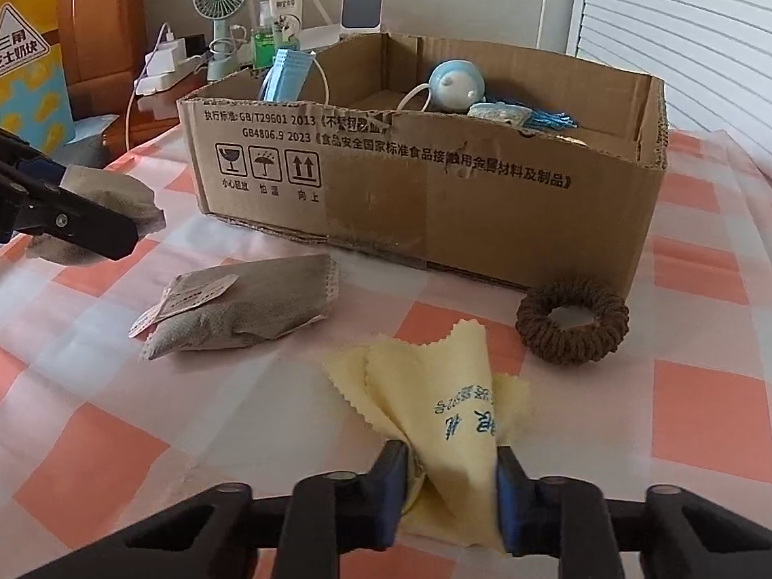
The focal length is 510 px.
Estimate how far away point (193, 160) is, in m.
0.252
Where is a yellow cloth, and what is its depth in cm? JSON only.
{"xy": [434, 396], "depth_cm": 15.1}
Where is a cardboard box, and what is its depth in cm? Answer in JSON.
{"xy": [525, 209], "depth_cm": 21.1}
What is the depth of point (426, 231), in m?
0.237
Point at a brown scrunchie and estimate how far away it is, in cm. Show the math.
Location: (555, 343)
Opposite edges: (516, 322), (628, 322)
Size in pixels = 628 - 516 = 112 px
True size ≈ 4.7 cm
Distance from the camera = focal length · true size / size in pixels = 510 · 4.7 / 112 = 21.4 cm
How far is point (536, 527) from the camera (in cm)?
9.0
